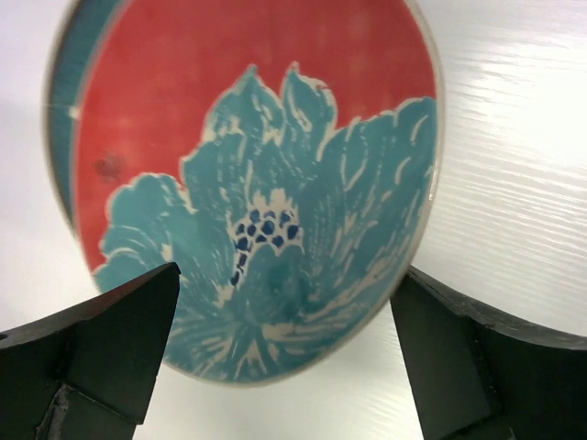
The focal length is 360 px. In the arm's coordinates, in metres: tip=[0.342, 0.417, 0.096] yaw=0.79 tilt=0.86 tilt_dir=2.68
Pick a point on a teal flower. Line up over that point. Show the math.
Teal flower: at (288, 225)
Going straight down, the gripper lands at: (320, 251)
Gap right in the picture ≈ -0.004 m
Gap up in the picture ≈ 0.017 m
Picture right, in the arm's axes = (cos(yaw), sin(yaw)) = (cos(0.79), sin(0.79)) = (0.704, 0.710)
Picture up, in the arm's axes = (-sin(yaw), cos(yaw)) = (-0.710, 0.704)
Move = gap right · picture right + gap up · picture up = -0.004 · (0.704, 0.710) + 0.017 · (-0.710, 0.704) = (-0.015, 0.009) m
New position = tip + move = (0.342, 0.417) + (-0.015, 0.009) = (0.327, 0.426) m
Length of the move = √((-0.015)² + 0.009²) = 0.017 m
Lined up already (within 0.02 m)? 0.017 < 0.02, so yes
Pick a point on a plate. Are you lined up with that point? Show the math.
Plate: at (249, 142)
Going straight down, the gripper lands at: (320, 251)
Gap right in the picture ≈ -0.025 m
Gap up in the picture ≈ 0.057 m
Picture right, in the arm's axes = (cos(yaw), sin(yaw)) = (cos(0.79), sin(0.79)) = (0.704, 0.710)
Picture up, in the arm's axes = (-sin(yaw), cos(yaw)) = (-0.710, 0.704)
Move = gap right · picture right + gap up · picture up = -0.025 · (0.704, 0.710) + 0.057 · (-0.710, 0.704) = (-0.058, 0.022) m
New position = tip + move = (0.342, 0.417) + (-0.058, 0.022) = (0.284, 0.439) m
Length of the move = √((-0.058)² + 0.022²) = 0.062 m
Lined up (within 0.02 m)? 0.062 ≥ 0.02, so no
